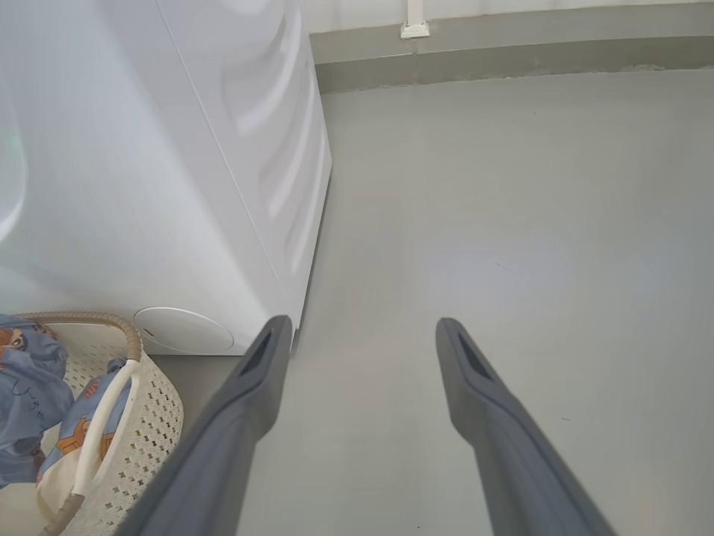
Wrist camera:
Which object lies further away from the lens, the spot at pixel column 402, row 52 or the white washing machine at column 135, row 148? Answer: The spot at pixel column 402, row 52
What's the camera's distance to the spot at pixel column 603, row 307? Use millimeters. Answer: 440 mm
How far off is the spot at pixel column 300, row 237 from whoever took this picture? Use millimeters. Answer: 496 mm
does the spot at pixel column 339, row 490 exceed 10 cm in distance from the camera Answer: Yes
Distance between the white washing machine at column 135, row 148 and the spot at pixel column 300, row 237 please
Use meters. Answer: 0.282 m
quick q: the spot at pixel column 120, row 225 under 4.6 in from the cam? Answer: No
